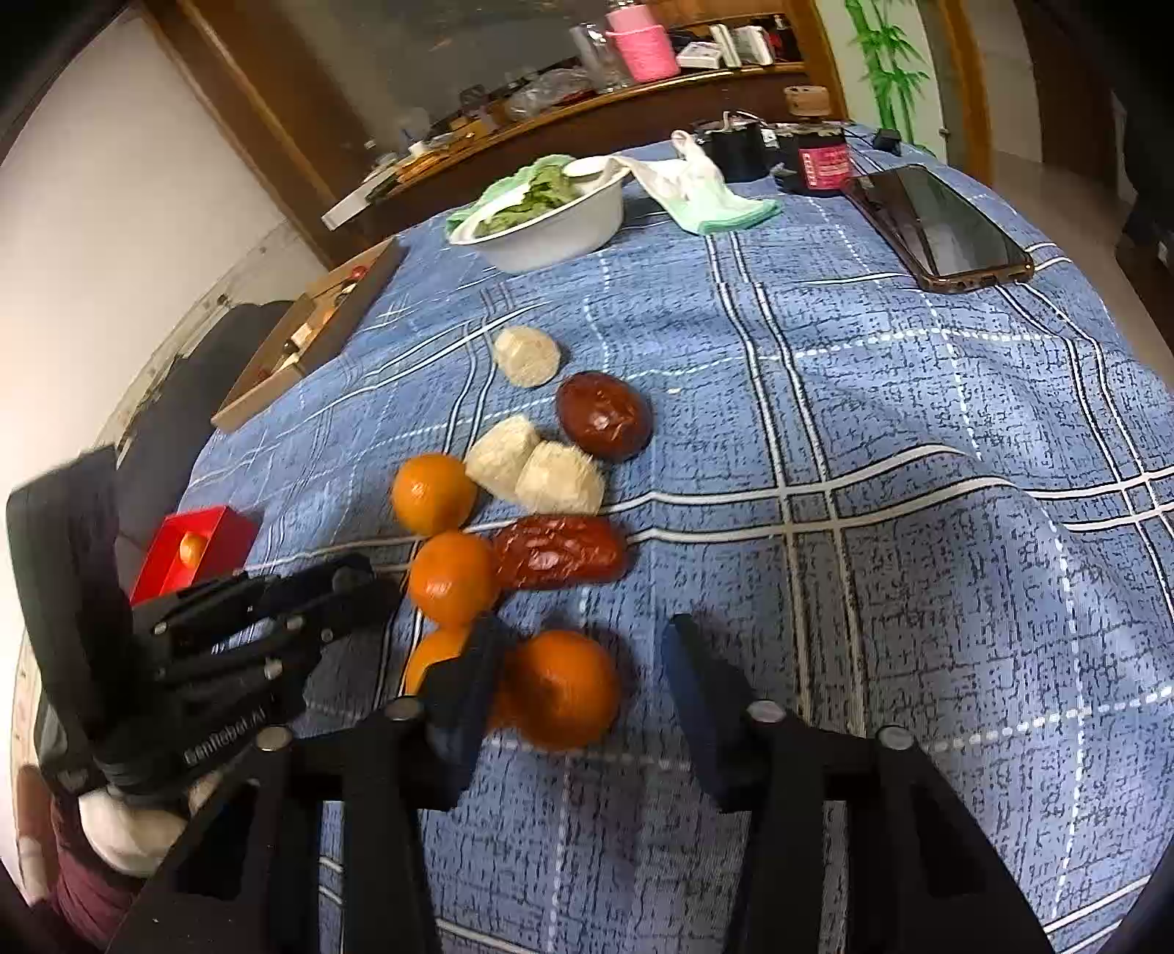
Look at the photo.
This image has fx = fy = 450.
Q: Guess how far the red tray is from the lens. (Unit: cm) Reply in plain English.
A: Approximately 26.2 cm.
Q: I need the width of the wrinkled dark-brown dried date at pixel (544,551). (Unit: cm) Reply in plain English.
A: Around 2.2 cm across.
Q: What is the true length of the wrinkled dark-brown dried date at pixel (544,551), not its size in pixels, in cm? Reply in plain English.
A: It's 4.2 cm long.
